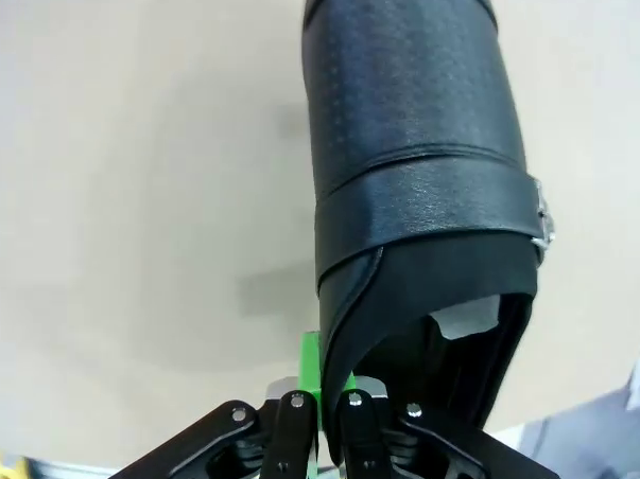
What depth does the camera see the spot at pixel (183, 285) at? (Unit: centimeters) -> 23.9
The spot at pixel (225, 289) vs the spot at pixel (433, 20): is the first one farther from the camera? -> yes
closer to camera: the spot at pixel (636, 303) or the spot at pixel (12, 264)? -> spot at pixel (12, 264)
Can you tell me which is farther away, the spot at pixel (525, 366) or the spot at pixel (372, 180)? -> spot at pixel (525, 366)
